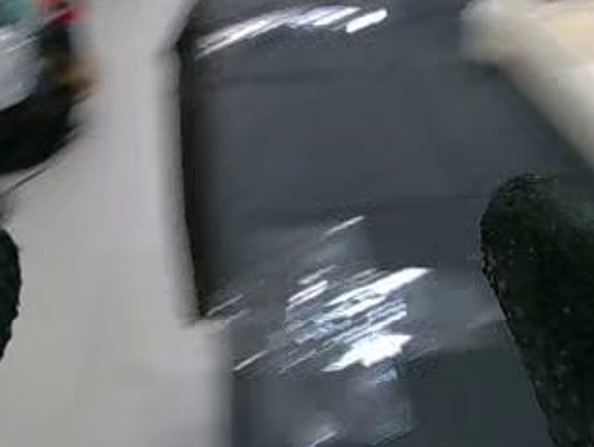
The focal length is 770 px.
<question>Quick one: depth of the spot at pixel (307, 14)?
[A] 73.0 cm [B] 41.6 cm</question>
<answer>[A]</answer>
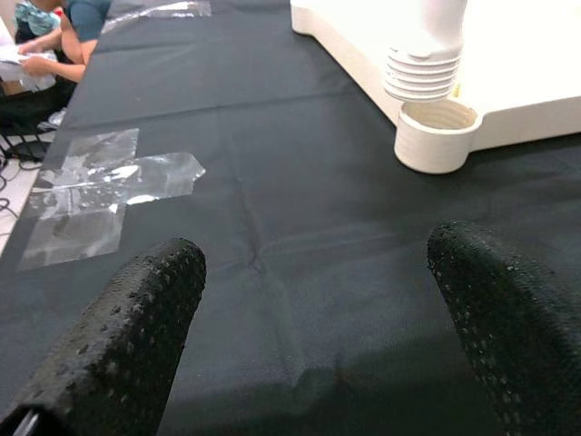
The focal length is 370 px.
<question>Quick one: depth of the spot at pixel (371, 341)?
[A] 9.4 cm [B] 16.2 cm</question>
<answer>[B]</answer>
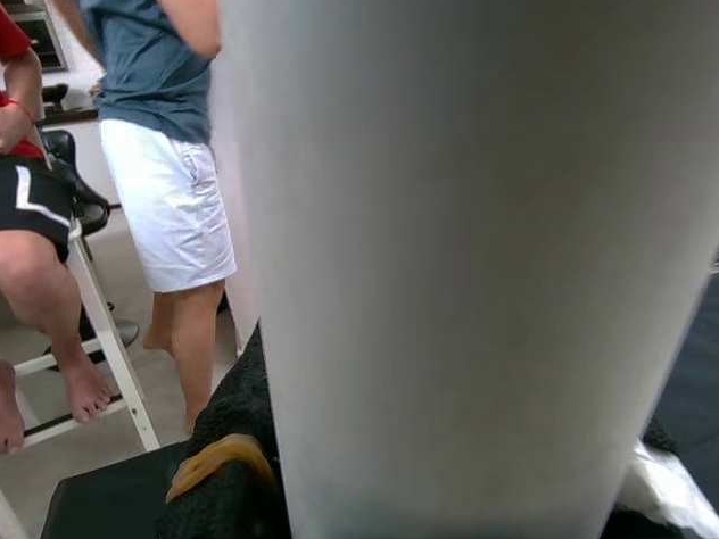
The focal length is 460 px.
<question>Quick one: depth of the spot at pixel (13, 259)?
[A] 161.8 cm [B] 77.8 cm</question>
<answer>[B]</answer>
